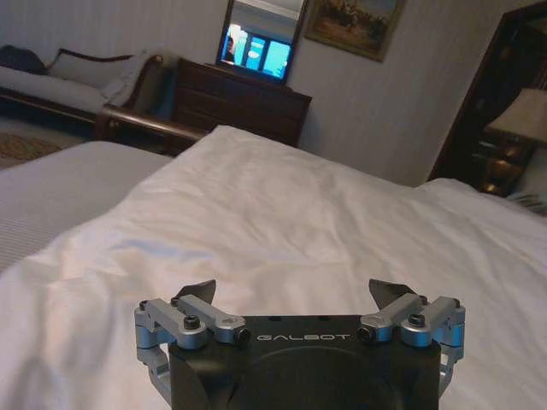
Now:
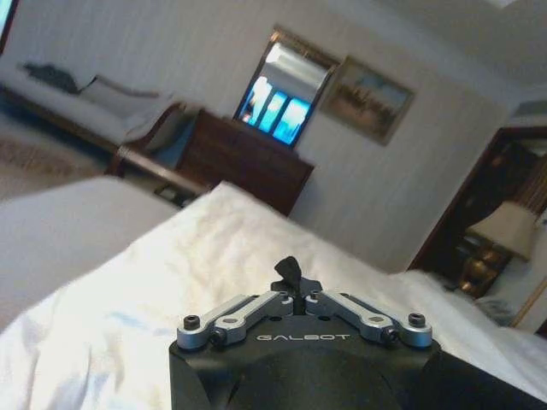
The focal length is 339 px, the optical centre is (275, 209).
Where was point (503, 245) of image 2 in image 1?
[527, 136]
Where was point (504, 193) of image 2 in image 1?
[518, 84]
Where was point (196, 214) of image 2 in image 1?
[200, 152]
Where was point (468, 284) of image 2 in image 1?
[493, 186]
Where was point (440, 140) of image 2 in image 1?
[440, 42]
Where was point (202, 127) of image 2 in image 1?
[185, 79]
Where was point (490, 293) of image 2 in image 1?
[516, 190]
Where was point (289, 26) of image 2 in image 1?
out of view
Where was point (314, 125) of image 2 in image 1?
[302, 53]
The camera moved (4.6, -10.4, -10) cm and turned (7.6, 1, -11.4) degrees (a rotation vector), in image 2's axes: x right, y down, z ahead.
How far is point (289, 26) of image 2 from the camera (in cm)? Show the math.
Match in image 1: out of view, so can't triangulate
Estimated depth: about 329.4 cm
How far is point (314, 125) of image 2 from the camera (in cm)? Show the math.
Match in image 1: (302, 53)
Lens distortion: small
Without the rotation = (302, 53) rotated by (-7.6, -1, 11.4) degrees = (319, 112)
Shift in y = 112 - 125 = -13 px
Pixels from centre = 112 - 209 = -97 px
Depth = (focal length * move down - pixels from centre * move ahead) / shift = (339 * (-10.4) - (-97) * (-10)) / (-13) = (-3525.6 - 970) / (-13) = -4495.6 / (-13) = 345.8 cm
